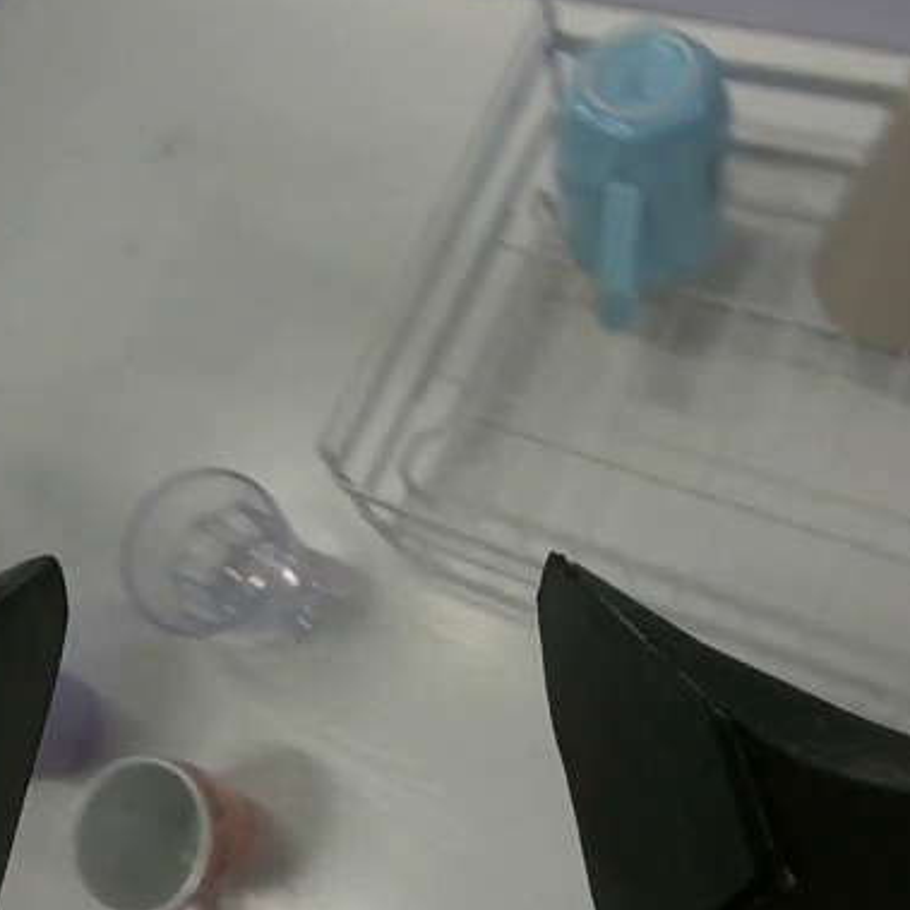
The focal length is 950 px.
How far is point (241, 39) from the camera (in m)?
0.69
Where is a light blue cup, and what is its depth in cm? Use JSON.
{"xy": [644, 121], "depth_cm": 39.0}
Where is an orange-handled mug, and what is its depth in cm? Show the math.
Pixel: (159, 831)
Opposite edges: (81, 799), (195, 902)
Size in the image = sqrt((195 - 81)^2 + (902 - 799)^2) = 154 px
True size: about 7.1 cm
Distance = focal length * true size / size in the image = 950 * 7.1 / 154 = 43.8 cm
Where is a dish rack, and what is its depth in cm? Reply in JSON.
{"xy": [848, 512], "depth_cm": 46.0}
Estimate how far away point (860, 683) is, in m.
0.43
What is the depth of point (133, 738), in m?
0.53
